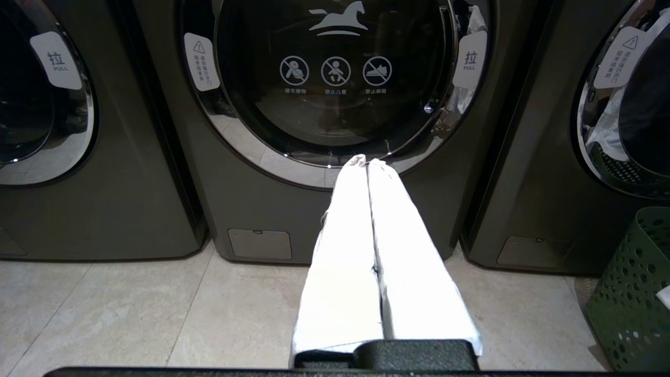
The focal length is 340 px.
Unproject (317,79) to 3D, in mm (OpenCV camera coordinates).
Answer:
(-33, -207, 626)

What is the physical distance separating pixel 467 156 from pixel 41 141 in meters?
0.908

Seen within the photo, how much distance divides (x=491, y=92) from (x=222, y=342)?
31.51 inches

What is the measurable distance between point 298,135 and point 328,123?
68 millimetres

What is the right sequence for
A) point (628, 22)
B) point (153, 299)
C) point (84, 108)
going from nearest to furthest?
point (628, 22), point (84, 108), point (153, 299)

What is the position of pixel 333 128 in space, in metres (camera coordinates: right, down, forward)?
(-0.005, -0.130, 0.690)

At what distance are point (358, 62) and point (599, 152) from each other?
513 mm

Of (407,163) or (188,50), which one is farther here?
(407,163)

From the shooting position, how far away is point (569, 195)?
0.759 meters

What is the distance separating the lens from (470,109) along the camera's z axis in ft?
2.175

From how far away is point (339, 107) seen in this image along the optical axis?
66.3cm

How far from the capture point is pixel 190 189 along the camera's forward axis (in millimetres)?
892

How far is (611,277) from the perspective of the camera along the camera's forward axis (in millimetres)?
747

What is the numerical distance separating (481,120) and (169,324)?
859 mm

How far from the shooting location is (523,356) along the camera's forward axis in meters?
0.774

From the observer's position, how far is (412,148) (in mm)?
708

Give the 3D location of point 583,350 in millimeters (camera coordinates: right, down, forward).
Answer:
(574, 365, 783)

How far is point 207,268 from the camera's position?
3.169 ft

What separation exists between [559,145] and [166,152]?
2.752ft

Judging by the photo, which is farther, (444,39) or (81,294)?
(81,294)

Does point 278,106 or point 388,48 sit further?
point 278,106

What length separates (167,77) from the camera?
2.066 feet

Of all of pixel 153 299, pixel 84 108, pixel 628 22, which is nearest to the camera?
pixel 628 22
